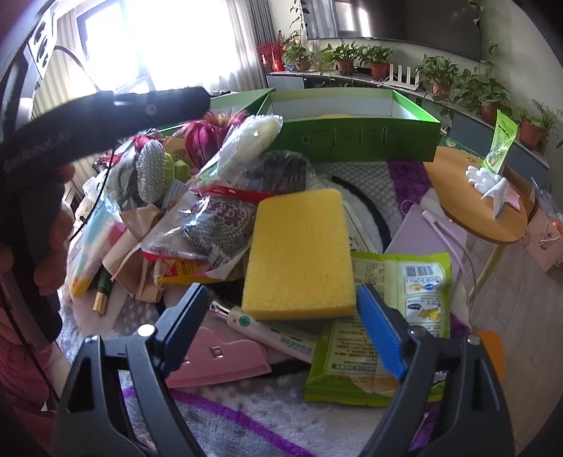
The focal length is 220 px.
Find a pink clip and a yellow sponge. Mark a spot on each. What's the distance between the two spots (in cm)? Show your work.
Pink clip: at (212, 360), depth ≈ 12.9 cm
Yellow sponge: at (299, 262), depth ≈ 13.3 cm
Difference across the image ≈ 9.7 cm
Depth difference = 13.3 - 12.9 = 0.4 cm
Distance = sqrt(difference across the image^2 + depth difference^2) = sqrt(9.7^2 + 0.4^2) = 9.7 cm
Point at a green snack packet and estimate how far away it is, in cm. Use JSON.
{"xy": [347, 373], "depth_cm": 10.7}
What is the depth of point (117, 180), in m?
0.25
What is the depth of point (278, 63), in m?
1.91
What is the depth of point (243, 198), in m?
0.20
